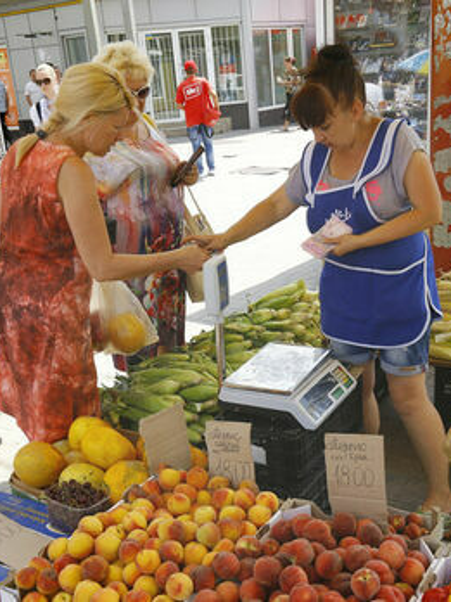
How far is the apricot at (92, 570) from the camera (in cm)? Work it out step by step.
Edge pixels: (80, 565), (108, 565)
True size ≈ 7.7 cm
Size in pixels = 108 - 80 = 28 px
Focal length ≈ 670 px
Depth = focal length · true size / size in pixels = 670 · 7.7 / 28 = 184.2 cm
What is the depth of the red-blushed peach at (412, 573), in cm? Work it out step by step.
Edge pixels: (418, 559), (407, 584)
True size ≈ 6.7 cm
Size in pixels = √((418 - 407)² + (584 - 559)²) = 27 px
Depth = focal length · true size / size in pixels = 670 · 6.7 / 27 = 166.3 cm
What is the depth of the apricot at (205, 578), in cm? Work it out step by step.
Edge pixels: (201, 565), (206, 589)
True size ≈ 6.3 cm
Size in pixels = √((206 - 201)² + (589 - 565)²) = 25 px
Depth = focal length · true size / size in pixels = 670 · 6.3 / 25 = 168.8 cm
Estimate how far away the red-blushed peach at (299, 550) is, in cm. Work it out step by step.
Edge pixels: (280, 552), (315, 552)
True size ≈ 9.0 cm
Size in pixels = 315 - 280 = 35 px
Depth = focal length · true size / size in pixels = 670 · 9.0 / 35 = 172.3 cm
